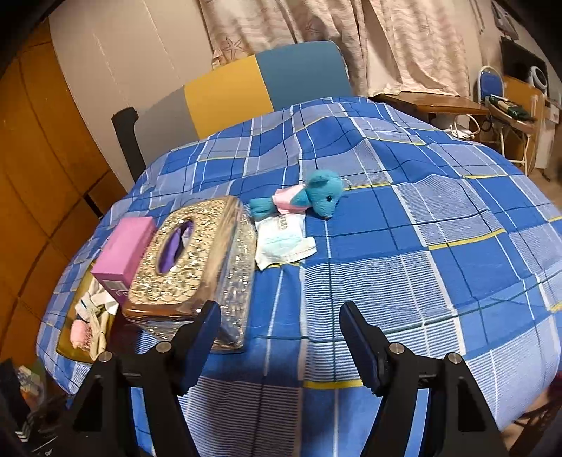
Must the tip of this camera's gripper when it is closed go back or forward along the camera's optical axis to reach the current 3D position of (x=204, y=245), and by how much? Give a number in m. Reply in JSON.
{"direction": "forward", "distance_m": 0.073}

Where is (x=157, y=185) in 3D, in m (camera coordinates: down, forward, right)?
(-0.217, 0.664, -0.436)

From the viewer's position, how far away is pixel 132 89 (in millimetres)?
840

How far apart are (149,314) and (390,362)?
0.193 m

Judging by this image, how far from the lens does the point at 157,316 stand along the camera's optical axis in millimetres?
167

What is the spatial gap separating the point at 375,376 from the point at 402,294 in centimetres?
18.4

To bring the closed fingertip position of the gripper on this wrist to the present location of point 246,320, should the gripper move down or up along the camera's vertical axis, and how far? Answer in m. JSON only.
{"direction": "down", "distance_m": 0.045}

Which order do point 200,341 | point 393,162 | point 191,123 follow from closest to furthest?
point 200,341 → point 393,162 → point 191,123

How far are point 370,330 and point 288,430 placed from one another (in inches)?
6.06

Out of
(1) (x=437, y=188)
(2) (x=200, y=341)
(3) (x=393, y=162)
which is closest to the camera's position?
(2) (x=200, y=341)

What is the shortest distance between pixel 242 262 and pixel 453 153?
54.0cm

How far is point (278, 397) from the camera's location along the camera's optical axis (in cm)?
17.3

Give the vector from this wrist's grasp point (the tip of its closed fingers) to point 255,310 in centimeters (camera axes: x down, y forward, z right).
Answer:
(4.2, 12.2, -3.0)

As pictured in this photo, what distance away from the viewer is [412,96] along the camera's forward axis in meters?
0.699

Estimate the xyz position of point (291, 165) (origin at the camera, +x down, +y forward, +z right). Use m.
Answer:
(-0.202, 0.516, 0.029)

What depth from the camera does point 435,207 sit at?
11.06 inches

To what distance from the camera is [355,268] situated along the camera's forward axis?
10.19 inches

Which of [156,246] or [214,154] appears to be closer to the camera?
[156,246]

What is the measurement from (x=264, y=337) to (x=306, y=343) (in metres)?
0.047

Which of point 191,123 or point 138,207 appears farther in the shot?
point 191,123

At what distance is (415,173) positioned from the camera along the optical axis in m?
0.336

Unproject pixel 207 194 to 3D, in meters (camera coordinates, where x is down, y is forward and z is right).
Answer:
(-0.126, 0.499, -0.177)

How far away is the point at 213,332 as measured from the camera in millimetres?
100

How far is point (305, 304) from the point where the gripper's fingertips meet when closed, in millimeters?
114

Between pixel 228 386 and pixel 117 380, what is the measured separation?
0.175 meters

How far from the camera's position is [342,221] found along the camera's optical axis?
322 mm

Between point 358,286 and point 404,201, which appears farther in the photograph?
point 404,201
